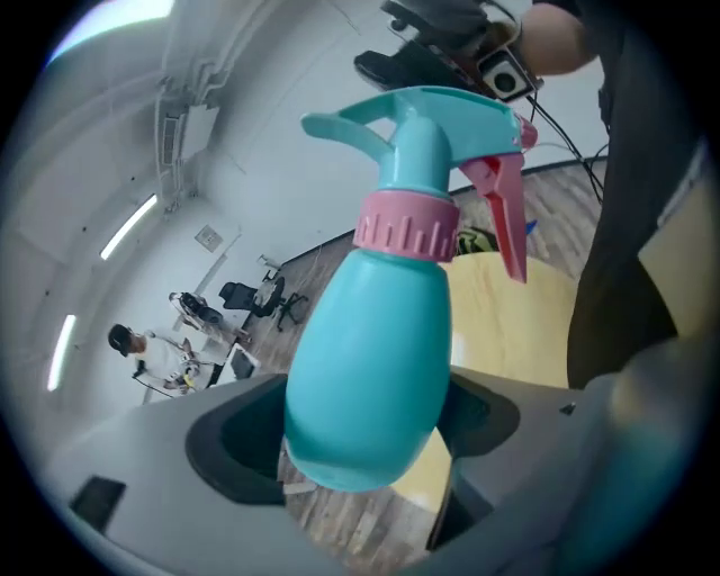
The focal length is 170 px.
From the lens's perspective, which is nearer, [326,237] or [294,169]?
[294,169]

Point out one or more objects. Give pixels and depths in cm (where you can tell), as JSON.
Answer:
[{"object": "pink collar", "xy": [407, 228], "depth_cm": 9.9}, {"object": "teal spray bottle", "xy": [372, 360]}]

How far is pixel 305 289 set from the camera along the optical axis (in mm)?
2996

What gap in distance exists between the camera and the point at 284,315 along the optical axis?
2.678 meters

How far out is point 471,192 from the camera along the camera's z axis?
71.64 inches

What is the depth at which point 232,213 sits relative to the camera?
358.1 cm

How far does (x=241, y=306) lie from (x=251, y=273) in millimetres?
2476

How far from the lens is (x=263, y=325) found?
3255 mm

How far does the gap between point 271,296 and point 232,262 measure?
2868 millimetres

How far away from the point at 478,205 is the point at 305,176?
253.4cm

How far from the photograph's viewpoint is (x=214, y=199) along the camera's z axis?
3285 mm

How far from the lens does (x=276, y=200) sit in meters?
2.986

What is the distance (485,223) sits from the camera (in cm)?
144.7

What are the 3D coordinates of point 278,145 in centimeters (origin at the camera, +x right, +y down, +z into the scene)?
(-125.7, -211.9, 203.7)

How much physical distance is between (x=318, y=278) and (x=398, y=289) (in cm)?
292.0

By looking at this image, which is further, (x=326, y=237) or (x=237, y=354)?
(x=326, y=237)

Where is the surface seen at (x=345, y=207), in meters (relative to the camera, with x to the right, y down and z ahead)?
(-0.248, -1.307, 2.773)

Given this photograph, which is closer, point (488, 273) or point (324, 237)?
point (488, 273)
